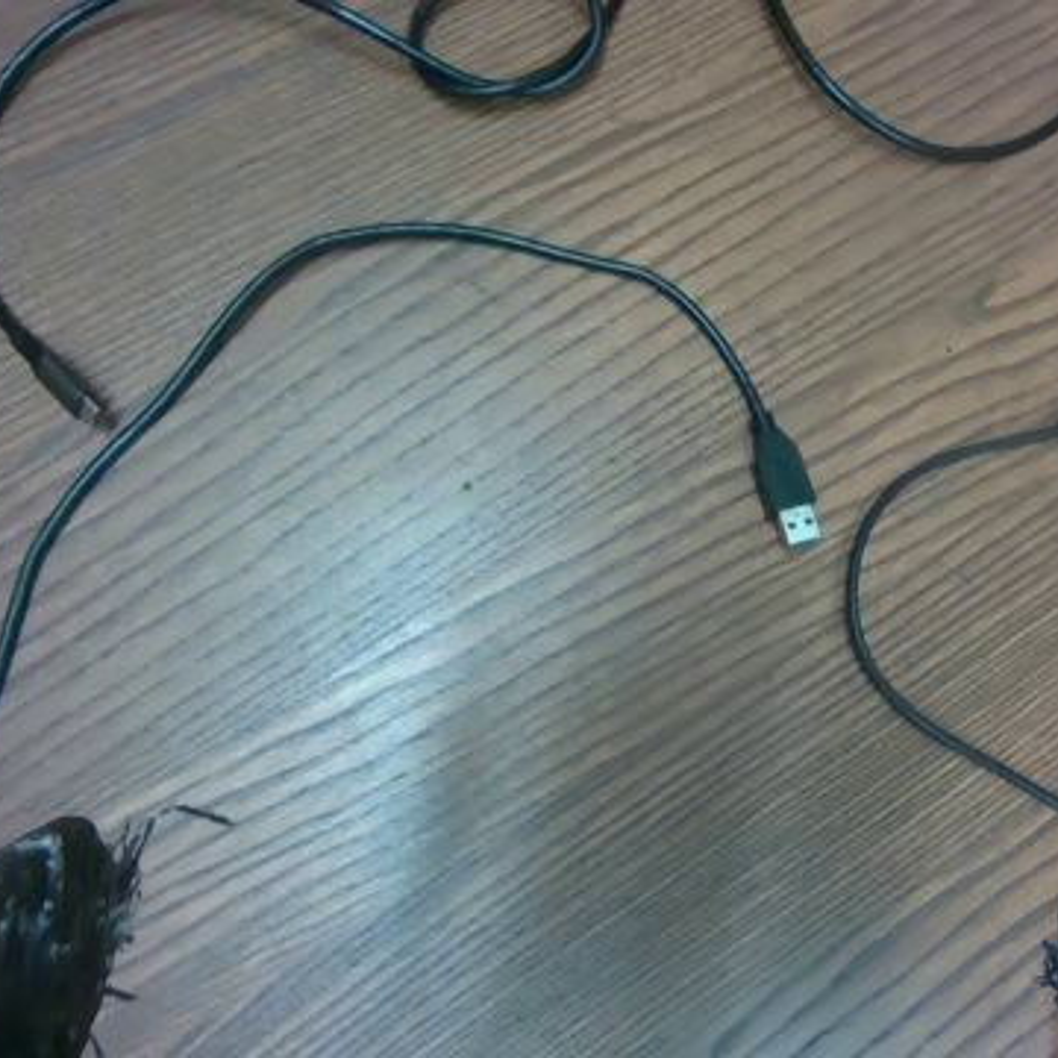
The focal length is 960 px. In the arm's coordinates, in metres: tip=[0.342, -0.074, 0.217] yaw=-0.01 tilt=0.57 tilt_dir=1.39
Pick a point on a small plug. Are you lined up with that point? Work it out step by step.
Small plug: pixel (786, 489)
Spot straight below the gripper: (534, 716)
Offset right in the image ≈ 0.083 m
Offset up in the image ≈ 0.077 m
Image right, in the arm's axes = (cos(yaw), sin(yaw)) = (cos(-0.01), sin(-0.01)) = (1.000, -0.010)
Image up, in the arm's axes = (-sin(yaw), cos(yaw)) = (0.010, 1.000)
Move = offset right · image right + offset up · image up = 0.083 · (1.000, -0.010) + 0.077 · (0.010, 1.000) = (0.084, 0.076) m
Goal = tip + move = (0.342, -0.074) + (0.084, 0.076) = (0.426, 0.002) m
Distance to move = √(0.084² + 0.076²) = 0.113 m
Lined up (within 0.02 m)? 0.113 ≥ 0.02, so no
